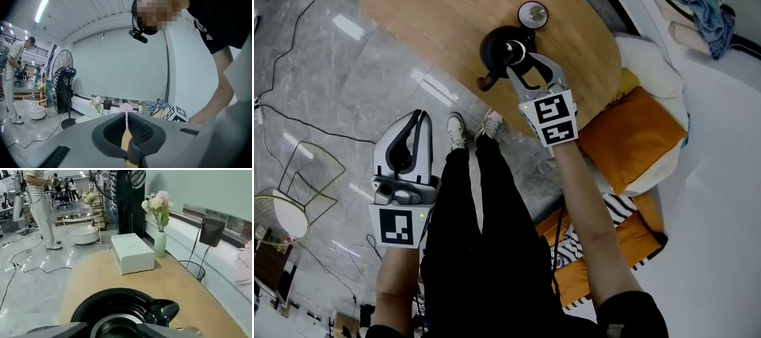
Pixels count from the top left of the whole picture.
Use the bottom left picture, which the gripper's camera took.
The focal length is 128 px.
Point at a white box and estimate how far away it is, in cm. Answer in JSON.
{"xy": [133, 253], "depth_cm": 50.1}
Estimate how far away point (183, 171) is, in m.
1.144
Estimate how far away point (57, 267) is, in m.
1.547
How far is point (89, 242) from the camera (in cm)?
202.4
